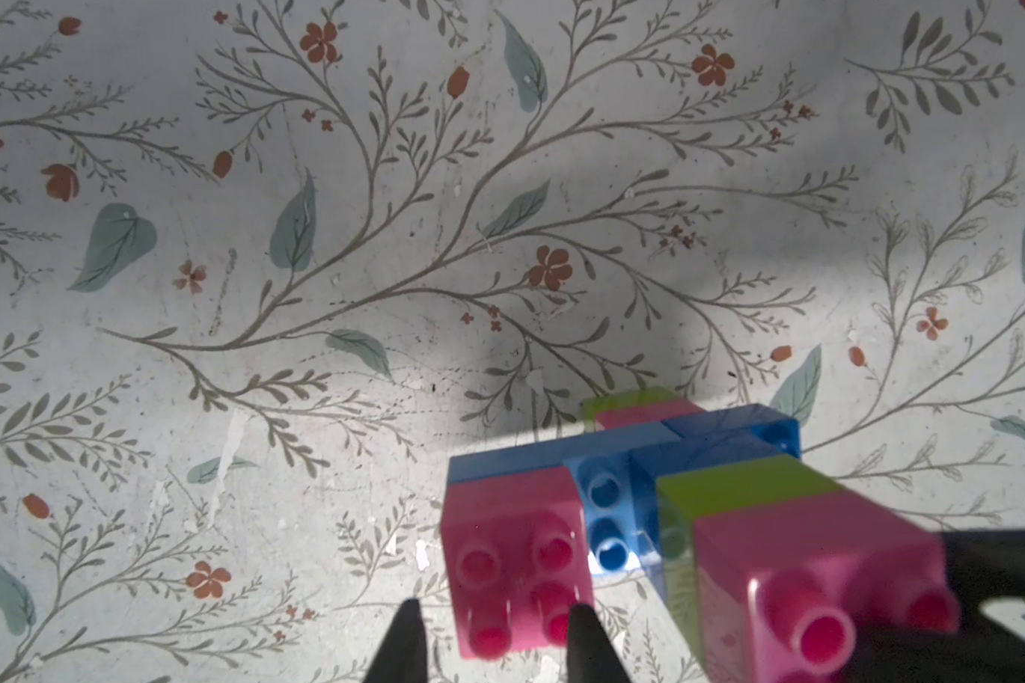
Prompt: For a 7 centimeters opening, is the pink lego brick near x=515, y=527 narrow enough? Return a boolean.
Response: true

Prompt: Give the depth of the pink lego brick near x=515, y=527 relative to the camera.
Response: ~10.9 centimeters

